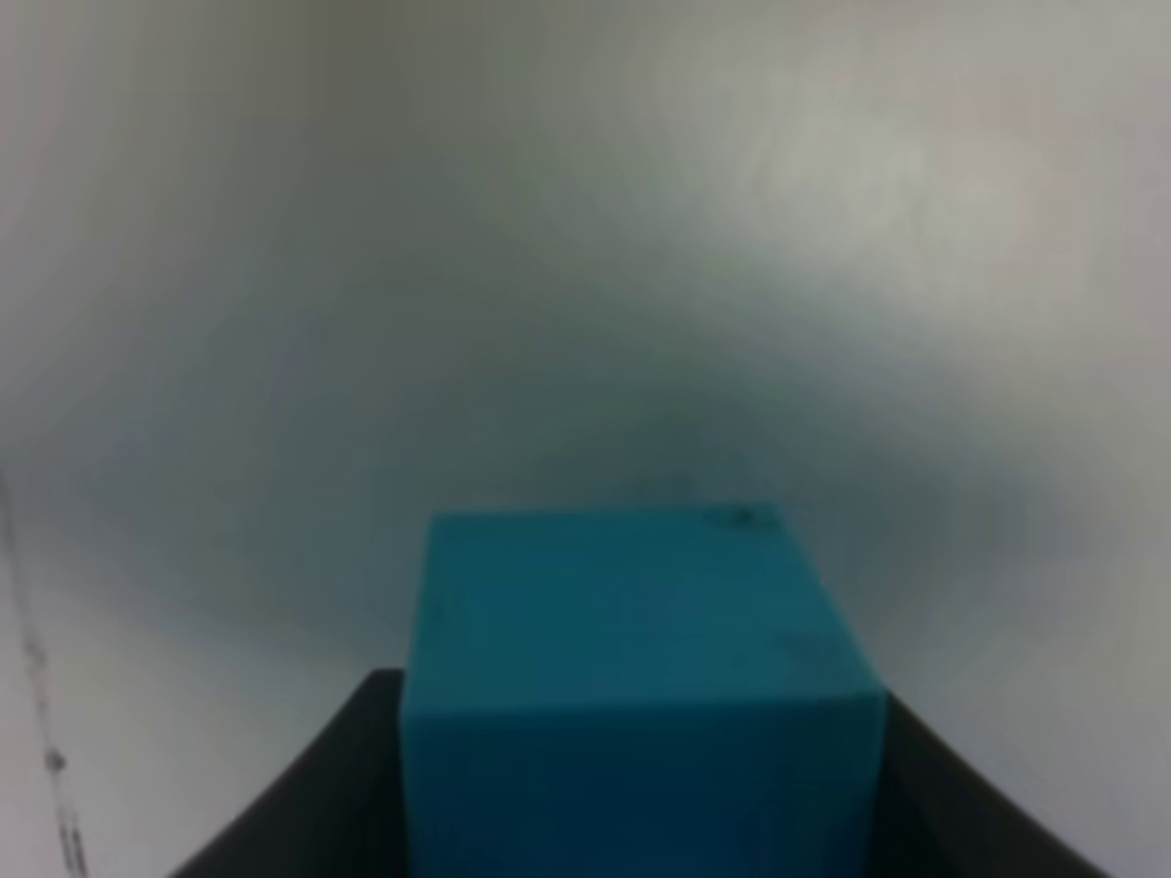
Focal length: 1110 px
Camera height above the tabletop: 16 cm
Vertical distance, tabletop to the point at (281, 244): 0 cm
